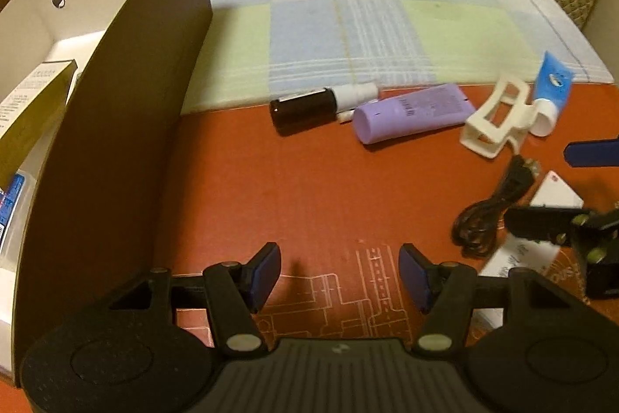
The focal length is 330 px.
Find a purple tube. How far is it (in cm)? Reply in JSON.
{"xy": [443, 106], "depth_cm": 25.0}
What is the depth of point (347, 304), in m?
0.188
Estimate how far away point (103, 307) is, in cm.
6.2
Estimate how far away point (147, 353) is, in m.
0.050
